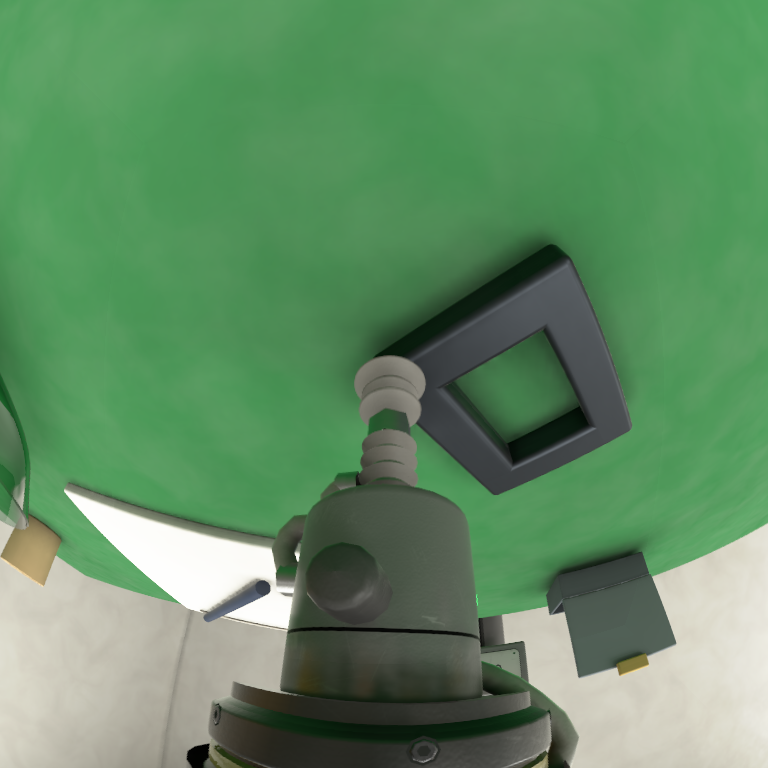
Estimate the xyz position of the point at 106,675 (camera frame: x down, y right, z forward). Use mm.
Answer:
(2353, -2240, 1536)

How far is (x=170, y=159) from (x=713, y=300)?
22.3 centimetres

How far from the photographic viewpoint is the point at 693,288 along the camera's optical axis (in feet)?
0.351

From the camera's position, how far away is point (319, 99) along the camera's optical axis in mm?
78

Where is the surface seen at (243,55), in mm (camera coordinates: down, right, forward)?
(-96, -41, 67)

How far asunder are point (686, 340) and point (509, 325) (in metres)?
0.103

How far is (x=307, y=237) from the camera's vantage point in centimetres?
10.7

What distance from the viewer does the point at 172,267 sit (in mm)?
112

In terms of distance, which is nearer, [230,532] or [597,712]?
[230,532]

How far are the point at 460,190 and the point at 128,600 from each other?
3.587 m

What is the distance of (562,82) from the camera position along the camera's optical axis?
0.069 metres

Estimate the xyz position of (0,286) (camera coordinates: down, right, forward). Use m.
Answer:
(-0.054, -0.212, 0.108)

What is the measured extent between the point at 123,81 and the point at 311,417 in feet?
0.524

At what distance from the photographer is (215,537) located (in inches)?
9.35

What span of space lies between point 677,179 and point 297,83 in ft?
0.426

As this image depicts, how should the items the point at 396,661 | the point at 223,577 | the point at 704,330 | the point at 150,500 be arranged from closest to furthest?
1. the point at 396,661
2. the point at 704,330
3. the point at 150,500
4. the point at 223,577

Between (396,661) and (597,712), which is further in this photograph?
(597,712)

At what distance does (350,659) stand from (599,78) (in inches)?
6.09

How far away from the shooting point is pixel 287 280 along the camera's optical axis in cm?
11.7

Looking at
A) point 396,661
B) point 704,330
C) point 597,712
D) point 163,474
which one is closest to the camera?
point 396,661

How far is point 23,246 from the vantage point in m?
0.097

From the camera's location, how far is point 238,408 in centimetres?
15.8

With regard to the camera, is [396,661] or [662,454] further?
[662,454]
